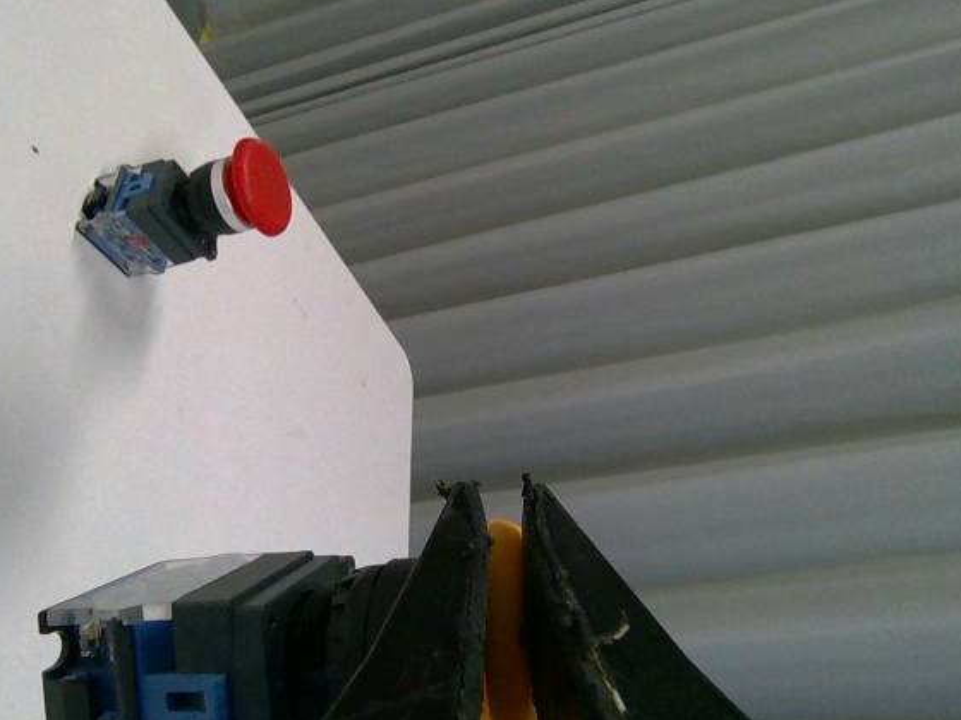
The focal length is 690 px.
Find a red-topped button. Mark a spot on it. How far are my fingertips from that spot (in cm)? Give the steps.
Where the fingertips would meet: pixel (478, 503), depth ≈ 10.0 cm
Red-topped button: pixel (254, 175), depth ≈ 25.6 cm
Forward = object depth - fingertip depth = 25.6 - 10.0 = 15.6 cm
Right of the fingertips ≈ -7.2 cm
Down from the fingertips ≈ -8.8 cm
Straight-line distance = √(forward² + right² + down²) = √(15.6² + (-7.2)² + (-8.8)²) = 19.3 cm
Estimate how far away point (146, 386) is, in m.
0.291
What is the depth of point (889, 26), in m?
1.052
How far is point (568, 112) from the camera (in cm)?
114.5
